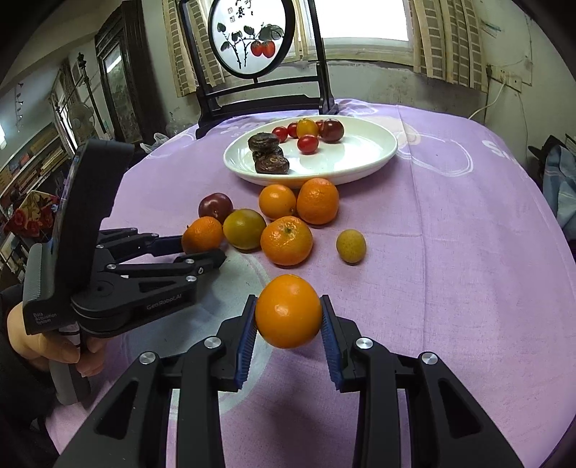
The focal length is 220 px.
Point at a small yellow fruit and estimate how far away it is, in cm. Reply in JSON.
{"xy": [351, 242], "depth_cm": 17.1}
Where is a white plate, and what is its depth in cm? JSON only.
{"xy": [367, 147], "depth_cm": 30.2}
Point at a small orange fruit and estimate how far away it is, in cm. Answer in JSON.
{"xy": [288, 309], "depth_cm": 9.9}
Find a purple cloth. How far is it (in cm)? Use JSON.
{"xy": [467, 273], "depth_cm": 14.5}
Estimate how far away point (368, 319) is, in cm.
14.6
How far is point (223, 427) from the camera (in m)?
0.104
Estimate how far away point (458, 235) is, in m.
0.172
